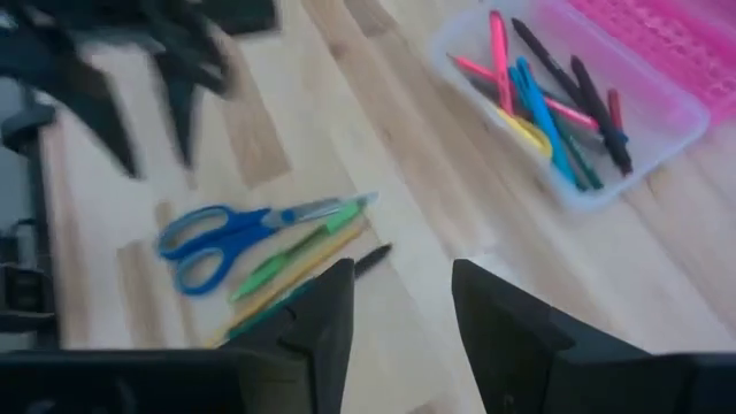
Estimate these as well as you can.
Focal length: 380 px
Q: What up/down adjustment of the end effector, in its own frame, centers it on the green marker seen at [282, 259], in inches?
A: Down by 3.8 in
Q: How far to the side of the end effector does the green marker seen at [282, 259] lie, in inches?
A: Left by 3.3 in
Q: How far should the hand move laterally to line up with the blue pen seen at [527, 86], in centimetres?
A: Right by 13.2 cm
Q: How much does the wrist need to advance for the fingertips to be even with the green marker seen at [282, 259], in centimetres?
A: 18.8 cm
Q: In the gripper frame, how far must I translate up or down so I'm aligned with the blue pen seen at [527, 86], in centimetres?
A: Up by 4.2 cm
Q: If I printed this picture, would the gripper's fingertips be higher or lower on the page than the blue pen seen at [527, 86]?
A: Lower
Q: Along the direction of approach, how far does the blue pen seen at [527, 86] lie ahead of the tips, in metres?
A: 0.260 m
